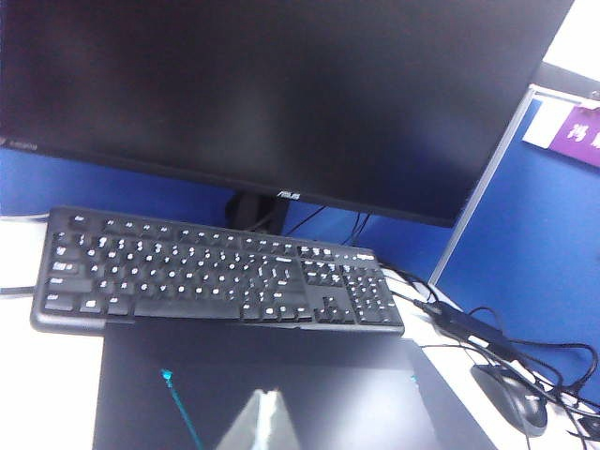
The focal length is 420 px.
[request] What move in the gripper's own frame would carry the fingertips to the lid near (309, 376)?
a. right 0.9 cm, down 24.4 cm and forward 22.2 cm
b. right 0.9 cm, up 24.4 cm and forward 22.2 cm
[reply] a
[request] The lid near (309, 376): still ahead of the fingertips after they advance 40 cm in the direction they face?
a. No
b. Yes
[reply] a
